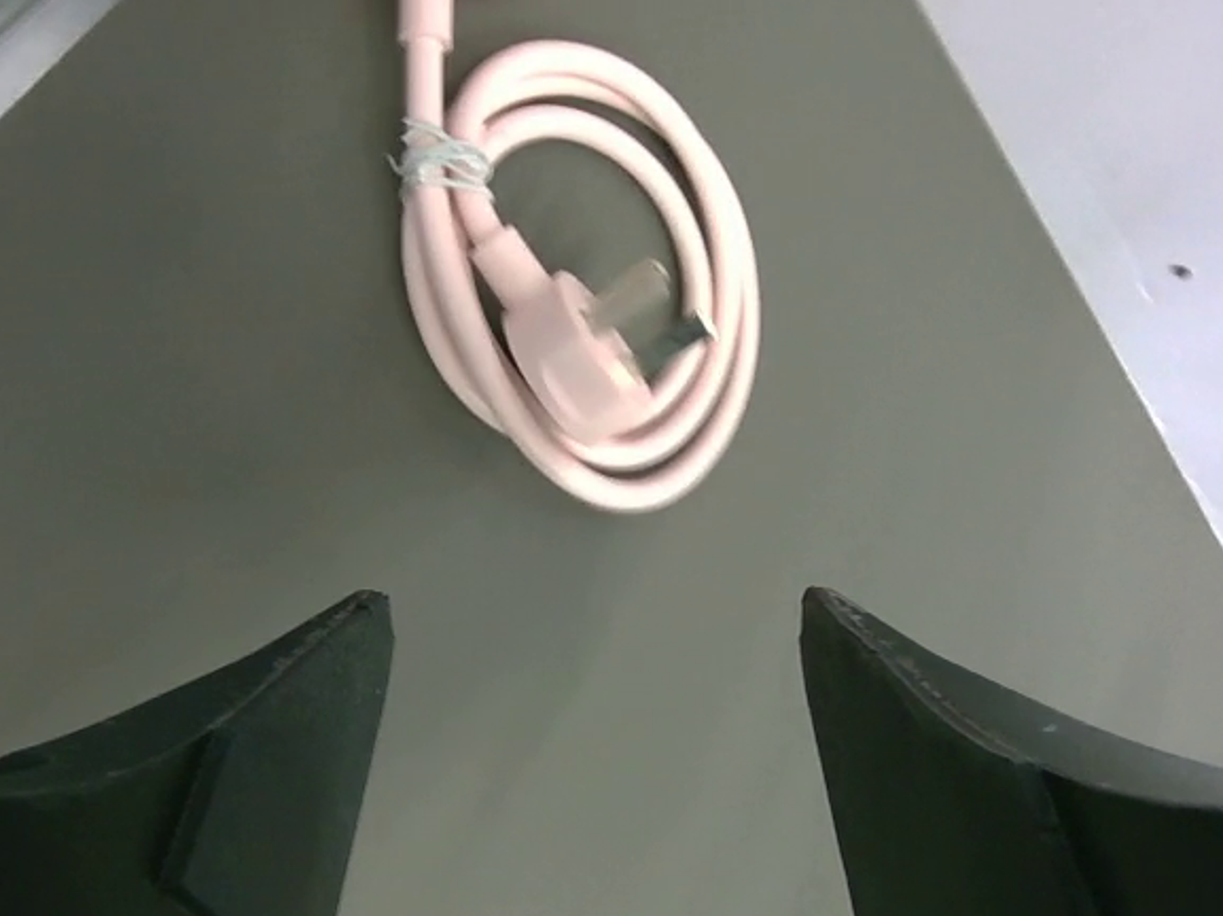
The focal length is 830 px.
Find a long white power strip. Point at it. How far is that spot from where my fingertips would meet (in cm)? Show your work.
Where the fingertips would meet: at (592, 610), depth ≈ 14.9 cm
Long white power strip: at (626, 423), depth ≈ 19.6 cm
Ahead = object depth - fingertip depth = 19.6 - 14.9 = 4.7 cm
Right of the fingertips ≈ 0.8 cm
Down from the fingertips ≈ -3.8 cm
Total distance = √(ahead² + right² + down²) = √(4.7² + 0.8² + (-3.8)²) = 6.1 cm
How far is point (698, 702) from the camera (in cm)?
23.4
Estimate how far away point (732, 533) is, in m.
0.240
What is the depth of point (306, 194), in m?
0.171
